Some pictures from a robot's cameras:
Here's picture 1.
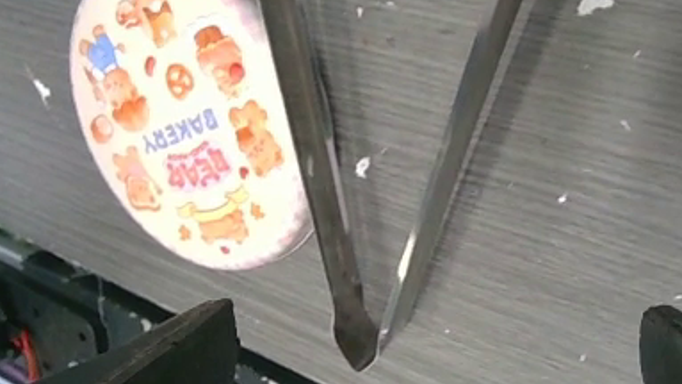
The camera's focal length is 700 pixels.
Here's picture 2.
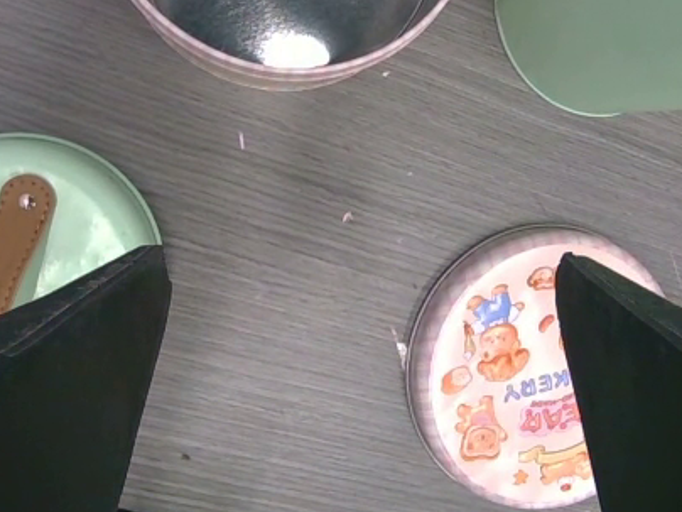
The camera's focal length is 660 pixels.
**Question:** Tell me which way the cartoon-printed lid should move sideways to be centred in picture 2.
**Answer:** left

